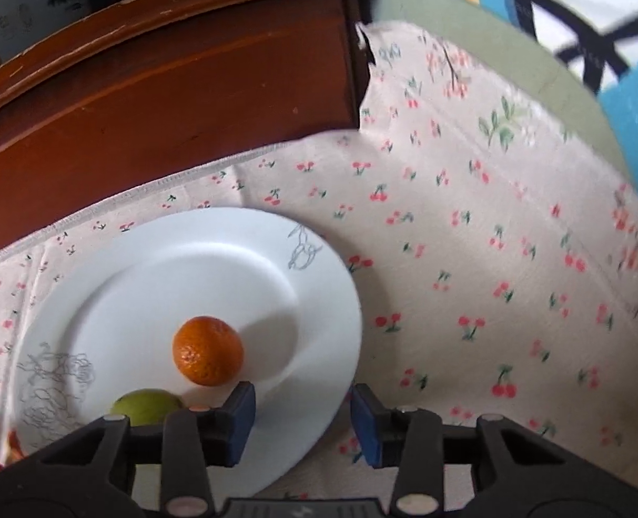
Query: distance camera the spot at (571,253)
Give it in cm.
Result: About 15.7 cm.
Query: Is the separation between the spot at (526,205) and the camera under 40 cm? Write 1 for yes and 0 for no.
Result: 1
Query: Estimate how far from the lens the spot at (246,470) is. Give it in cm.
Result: About 14.1 cm.
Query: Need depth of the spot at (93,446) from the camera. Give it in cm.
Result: About 7.0 cm.
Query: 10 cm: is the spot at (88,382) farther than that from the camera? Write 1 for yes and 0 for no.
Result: 1
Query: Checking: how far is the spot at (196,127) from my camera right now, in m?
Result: About 0.297 m.
